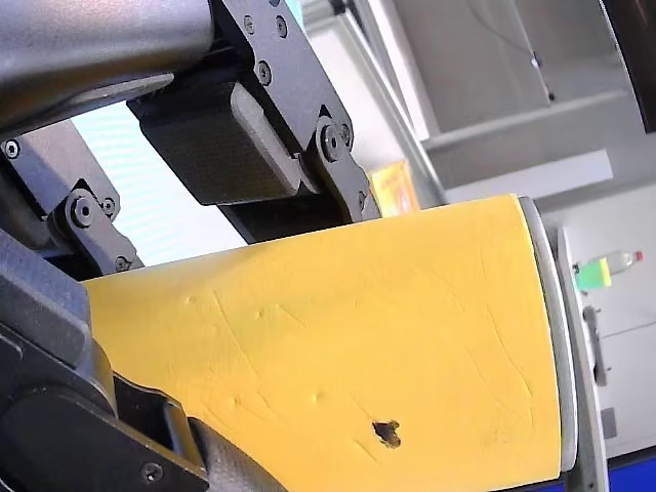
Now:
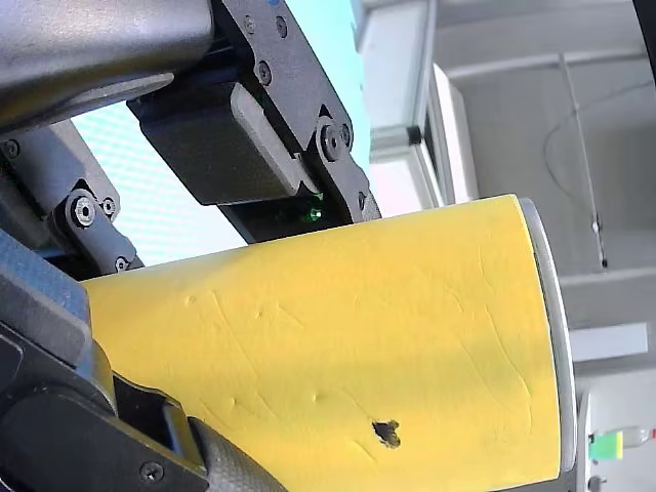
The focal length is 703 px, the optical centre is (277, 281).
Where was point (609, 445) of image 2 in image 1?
[595, 273]
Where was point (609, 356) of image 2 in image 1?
[575, 186]
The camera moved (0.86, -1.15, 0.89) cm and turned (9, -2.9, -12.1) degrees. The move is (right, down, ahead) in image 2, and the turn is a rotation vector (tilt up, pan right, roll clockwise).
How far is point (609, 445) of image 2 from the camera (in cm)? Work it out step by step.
Match in image 1: (595, 273)
Lens distortion: too large to triangulate
Depth by eye ≈ 158.3 cm
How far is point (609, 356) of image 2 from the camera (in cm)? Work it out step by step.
Match in image 1: (575, 186)
Lens distortion: too large to triangulate
Depth by eye ≈ 240.0 cm
